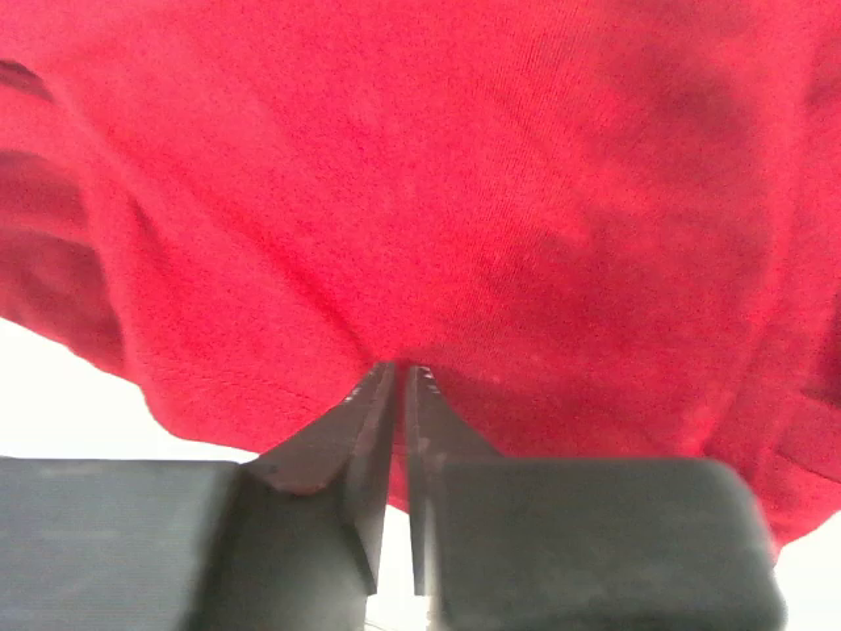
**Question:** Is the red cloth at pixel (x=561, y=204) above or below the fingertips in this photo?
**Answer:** above

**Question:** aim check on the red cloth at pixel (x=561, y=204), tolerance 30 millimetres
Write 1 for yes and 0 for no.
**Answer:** 0

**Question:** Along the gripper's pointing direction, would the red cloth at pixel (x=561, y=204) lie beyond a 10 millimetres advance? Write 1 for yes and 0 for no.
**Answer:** 1

